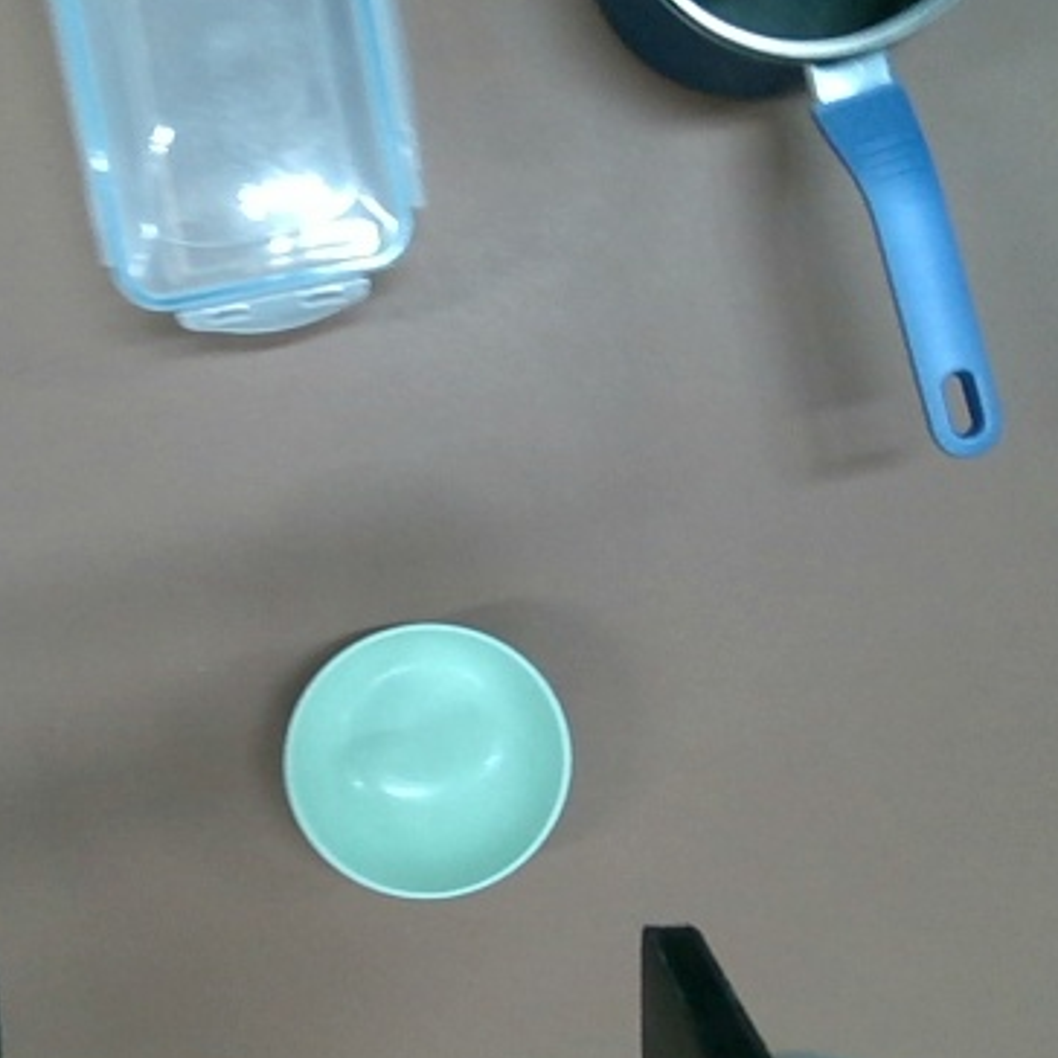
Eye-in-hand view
Tell me the width of the bowl at x=428, y=754 in the real world. (Unit: cm) Roughly is fine. Answer: 14 cm
Okay, the blue handle at x=873, y=129 versus the bowl at x=428, y=754: which one's closer to the camera? Answer: The blue handle
